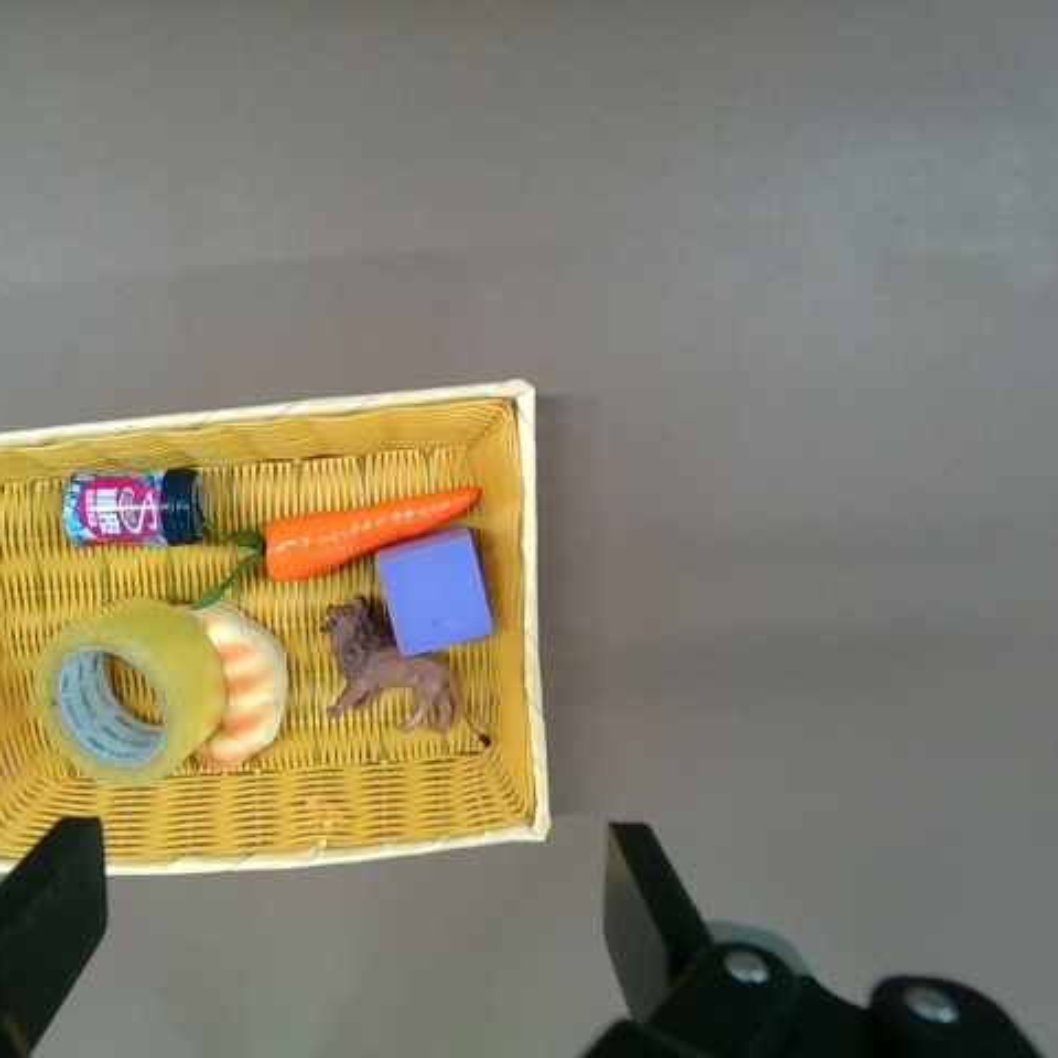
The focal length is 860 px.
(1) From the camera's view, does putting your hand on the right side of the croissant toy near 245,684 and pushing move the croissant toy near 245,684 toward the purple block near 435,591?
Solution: no
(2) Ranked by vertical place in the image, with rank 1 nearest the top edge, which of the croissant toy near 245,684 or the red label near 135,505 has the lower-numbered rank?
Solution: the red label
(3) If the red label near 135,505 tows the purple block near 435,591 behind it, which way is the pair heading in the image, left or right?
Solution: left
